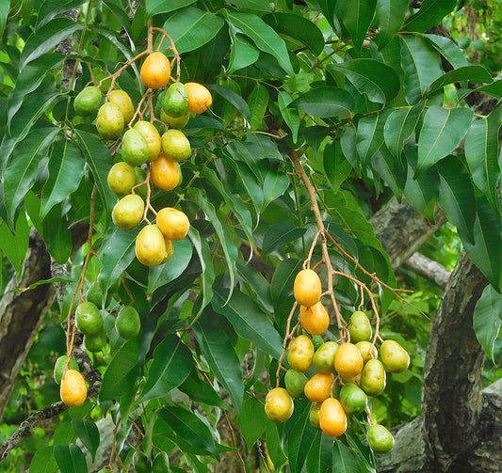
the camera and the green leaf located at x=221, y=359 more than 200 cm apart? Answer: No
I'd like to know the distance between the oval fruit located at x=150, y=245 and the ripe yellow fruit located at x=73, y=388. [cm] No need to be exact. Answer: 17 cm
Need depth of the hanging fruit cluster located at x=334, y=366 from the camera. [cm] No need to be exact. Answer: 94 cm
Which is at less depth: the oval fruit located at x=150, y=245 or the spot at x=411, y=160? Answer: The oval fruit located at x=150, y=245
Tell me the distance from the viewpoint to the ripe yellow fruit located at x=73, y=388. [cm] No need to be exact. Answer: 97 cm
